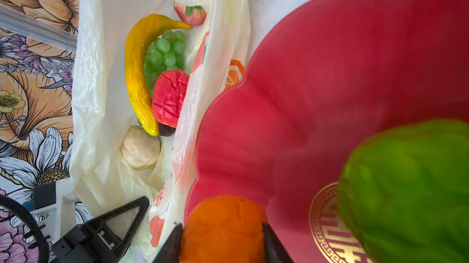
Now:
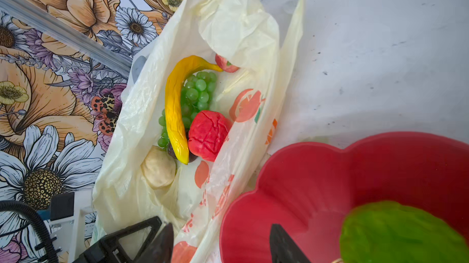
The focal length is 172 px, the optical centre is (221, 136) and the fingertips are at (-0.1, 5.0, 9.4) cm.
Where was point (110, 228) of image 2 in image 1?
[96, 212]
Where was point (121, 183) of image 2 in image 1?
[100, 168]
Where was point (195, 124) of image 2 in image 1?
[155, 88]
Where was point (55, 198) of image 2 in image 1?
[37, 188]
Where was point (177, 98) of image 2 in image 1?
[137, 64]
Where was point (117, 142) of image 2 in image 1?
[78, 126]
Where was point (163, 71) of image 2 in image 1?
[100, 34]
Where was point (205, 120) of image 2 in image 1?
[164, 80]
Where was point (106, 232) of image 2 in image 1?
[92, 216]
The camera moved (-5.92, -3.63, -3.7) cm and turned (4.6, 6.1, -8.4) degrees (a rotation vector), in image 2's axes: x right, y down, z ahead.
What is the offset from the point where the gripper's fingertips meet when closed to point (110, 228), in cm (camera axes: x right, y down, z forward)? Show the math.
In image 1: (96, 212)
Lens distortion: small
Without the rotation = (96, 212) rotated by (-4.6, -6.1, 8.4) degrees = (47, 214)
Parallax in x = 47 − 110 = -63 px
Pixels from centre = 47 − 221 = -174 px
Depth = (focal length × move right − pixels from centre × move ahead) ÷ parallax = (172 × (-5.92) − (-174) × (-3.7)) ÷ (-63) = (-1018.24 − 643.8) ÷ (-63) = -1662.04 ÷ (-63) = 26.4 cm
Right of the camera ≈ -17.1 cm
Down from the camera ≈ 13.1 cm
Offset = (right, down, depth) − fingertips = (-17.1, 13.1, 26.4) − (-0.1, 5.0, 9.4) = (-17.0, 8.1, 17.0) cm
Between the fingers? no
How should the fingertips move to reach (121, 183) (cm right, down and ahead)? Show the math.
In image 1: (100, 168)
Lens distortion: small
Without the rotation = (100, 168) rotated by (-4.6, -6.1, 8.4) degrees = (63, 165)
Parallax in x = 63 − 121 = -58 px
Pixels from centre = 63 − 221 = -158 px
Depth = (focal length × move right − pixels from centre × move ahead) ÷ parallax = (172 × (-5.92) − (-158) × (-3.7)) ÷ (-58) = (-1018.24 − 584.6) ÷ (-58) = -1602.84 ÷ (-58) = 27.6 cm
Right of the camera ≈ -16.1 cm
Down from the camera ≈ 7.0 cm
Offset = (right, down, depth) − fingertips = (-16.1, 7.0, 27.6) − (-0.1, 5.0, 9.4) = (-16.0, 2.0, 18.2) cm
Between the fingers? no
